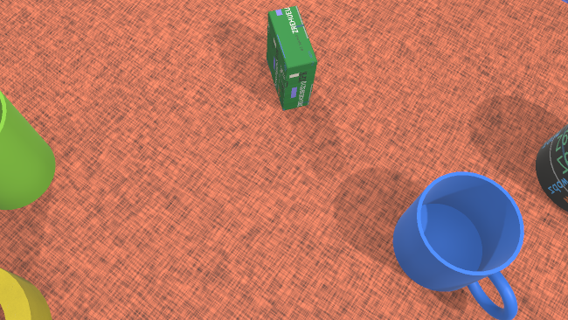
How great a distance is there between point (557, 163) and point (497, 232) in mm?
90

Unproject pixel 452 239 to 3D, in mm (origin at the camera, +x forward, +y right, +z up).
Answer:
(502, 155, -73)

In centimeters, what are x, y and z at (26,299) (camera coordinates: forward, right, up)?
(42.1, -20.4, -11.0)

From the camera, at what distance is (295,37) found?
48.5 centimetres

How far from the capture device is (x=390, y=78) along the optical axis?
0.57 meters

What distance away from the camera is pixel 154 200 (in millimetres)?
506

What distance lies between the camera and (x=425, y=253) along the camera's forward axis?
429mm

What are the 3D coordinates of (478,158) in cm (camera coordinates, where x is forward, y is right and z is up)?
(53.9, 19.3, 0.2)

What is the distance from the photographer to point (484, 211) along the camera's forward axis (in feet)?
1.57

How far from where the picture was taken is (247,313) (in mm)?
472

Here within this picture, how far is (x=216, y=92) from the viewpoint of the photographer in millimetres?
553

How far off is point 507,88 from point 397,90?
117mm

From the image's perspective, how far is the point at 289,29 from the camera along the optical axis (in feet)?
1.60

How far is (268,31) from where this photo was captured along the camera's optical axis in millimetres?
516
